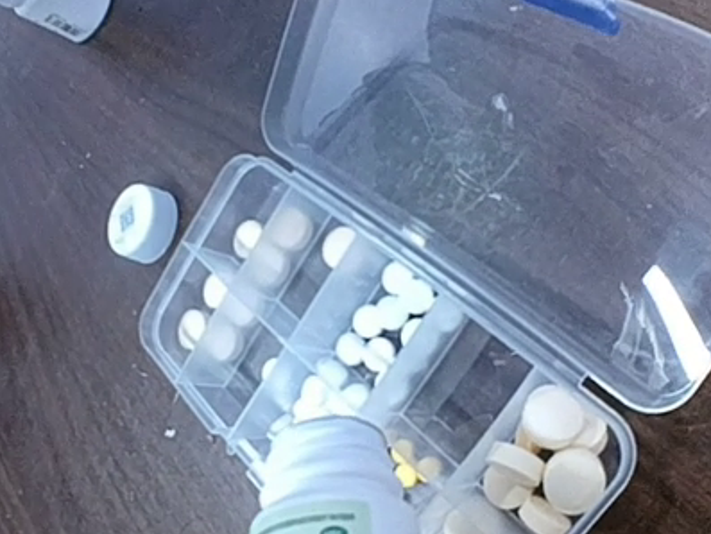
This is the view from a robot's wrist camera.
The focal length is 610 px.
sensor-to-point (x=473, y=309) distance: 12.8 cm.
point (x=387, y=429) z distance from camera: 14.1 cm.
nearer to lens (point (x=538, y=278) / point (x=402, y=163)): Point (x=538, y=278).
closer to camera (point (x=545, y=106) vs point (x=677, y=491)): Point (x=677, y=491).
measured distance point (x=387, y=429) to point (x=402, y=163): 6.8 cm.
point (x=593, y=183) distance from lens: 12.9 cm.
